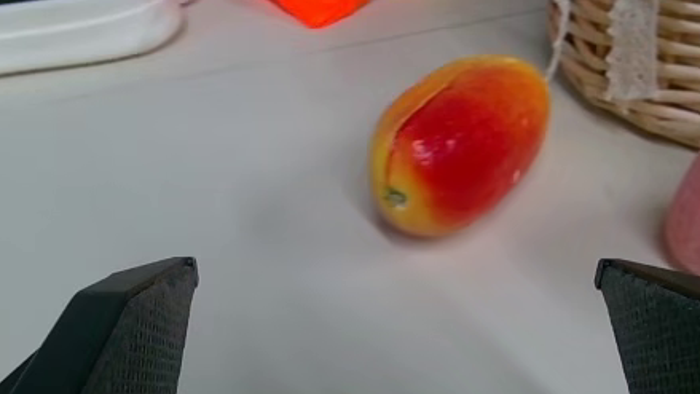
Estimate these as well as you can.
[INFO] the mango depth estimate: 21 cm
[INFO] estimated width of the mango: 5 cm
